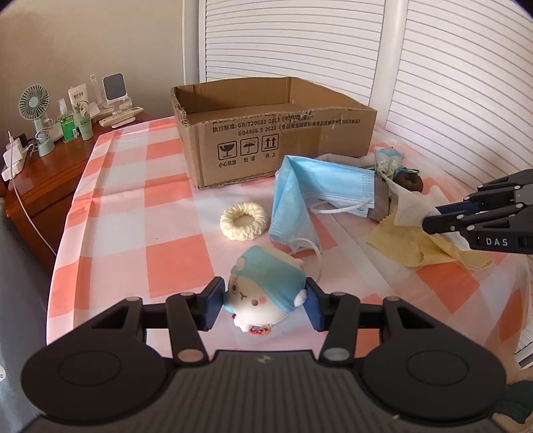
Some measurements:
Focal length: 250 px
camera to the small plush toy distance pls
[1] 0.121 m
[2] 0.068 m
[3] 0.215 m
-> [1] 0.121 m
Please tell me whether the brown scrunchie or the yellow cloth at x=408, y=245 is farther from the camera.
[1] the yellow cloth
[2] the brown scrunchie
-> [2] the brown scrunchie
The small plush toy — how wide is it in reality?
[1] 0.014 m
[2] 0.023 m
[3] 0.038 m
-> [3] 0.038 m
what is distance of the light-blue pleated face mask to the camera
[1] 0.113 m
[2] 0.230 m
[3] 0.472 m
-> [2] 0.230 m
